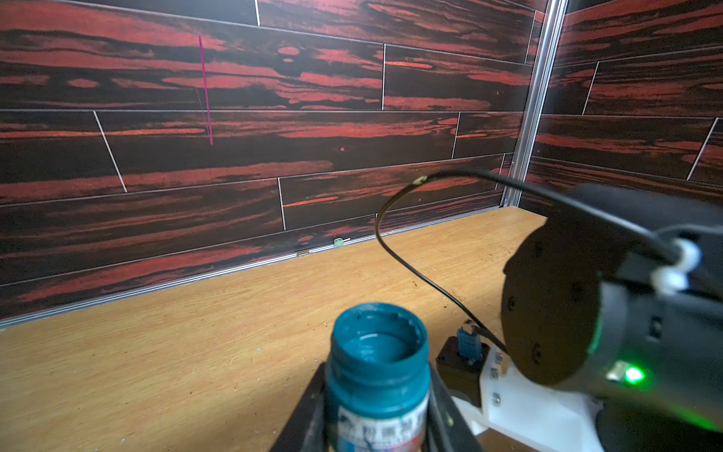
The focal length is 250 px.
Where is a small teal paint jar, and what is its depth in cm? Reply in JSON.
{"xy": [370, 427], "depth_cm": 6.5}
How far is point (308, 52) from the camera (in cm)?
42.4
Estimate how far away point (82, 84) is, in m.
0.322
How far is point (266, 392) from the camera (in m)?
0.275
